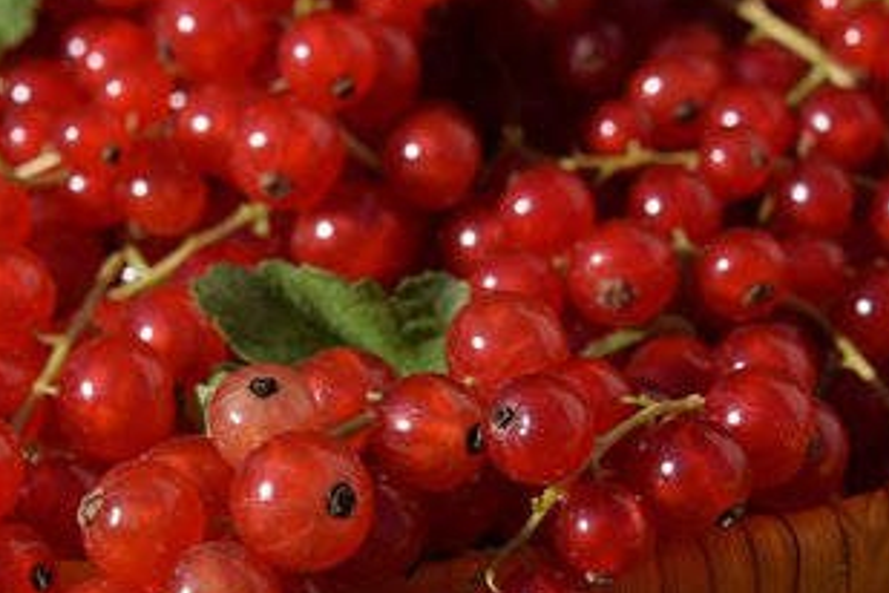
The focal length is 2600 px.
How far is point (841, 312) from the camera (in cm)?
21.1
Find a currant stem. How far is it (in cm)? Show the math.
Pixel: (591, 462)
Edges: (470, 582), (700, 395)
Size in the image = sqrt((700 - 470)^2 + (582 - 395)^2) = 296 px
True size: about 2.0 cm
Depth = focal length * true size / size in the image = 2600 * 2.0 / 296 = 17.6 cm
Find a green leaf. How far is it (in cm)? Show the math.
Pixel: (329, 315)
Edges: (194, 297), (450, 320)
Size in the image = sqrt((450 - 194)^2 + (320 - 297)^2) = 257 px
True size: about 2.0 cm
Depth = focal length * true size / size in the image = 2600 * 2.0 / 257 = 20.2 cm
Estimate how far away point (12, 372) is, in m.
0.20
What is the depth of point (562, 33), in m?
0.23
